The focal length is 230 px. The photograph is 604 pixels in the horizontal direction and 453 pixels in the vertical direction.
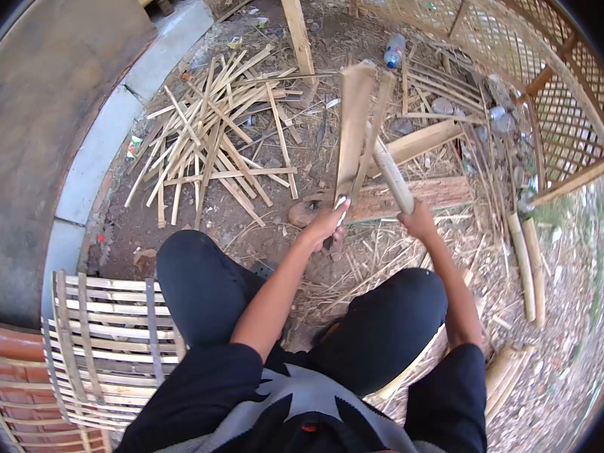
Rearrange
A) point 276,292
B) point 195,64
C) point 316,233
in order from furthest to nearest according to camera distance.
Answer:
point 195,64 > point 316,233 > point 276,292

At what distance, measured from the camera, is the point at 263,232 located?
775mm

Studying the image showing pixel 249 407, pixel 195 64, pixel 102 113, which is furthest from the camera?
pixel 195 64

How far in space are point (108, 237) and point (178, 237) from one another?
0.793 meters

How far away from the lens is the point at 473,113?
32.21 inches

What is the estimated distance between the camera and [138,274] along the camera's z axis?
737 millimetres

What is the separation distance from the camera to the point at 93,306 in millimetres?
521

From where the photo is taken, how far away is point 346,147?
0.426m

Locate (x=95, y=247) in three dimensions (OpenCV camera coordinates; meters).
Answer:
(-0.952, 0.089, 0.751)

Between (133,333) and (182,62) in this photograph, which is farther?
(182,62)

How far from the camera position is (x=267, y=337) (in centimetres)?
35.1

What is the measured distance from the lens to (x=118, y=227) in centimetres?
77.9

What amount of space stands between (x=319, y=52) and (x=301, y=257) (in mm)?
1022

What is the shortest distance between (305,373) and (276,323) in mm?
134

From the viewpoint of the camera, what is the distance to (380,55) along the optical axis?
34.79 inches

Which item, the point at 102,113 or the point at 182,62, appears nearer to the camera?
the point at 102,113

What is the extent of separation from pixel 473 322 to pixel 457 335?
1.58 inches

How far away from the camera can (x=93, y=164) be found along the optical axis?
2.096 ft

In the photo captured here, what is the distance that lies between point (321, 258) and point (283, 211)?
0.205m

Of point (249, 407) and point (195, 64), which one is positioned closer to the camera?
point (249, 407)

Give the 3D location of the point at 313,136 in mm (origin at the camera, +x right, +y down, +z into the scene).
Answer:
(45, -341, 830)

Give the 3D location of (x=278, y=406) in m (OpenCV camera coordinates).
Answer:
(-0.027, 0.230, 0.231)

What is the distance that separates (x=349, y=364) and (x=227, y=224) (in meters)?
0.604
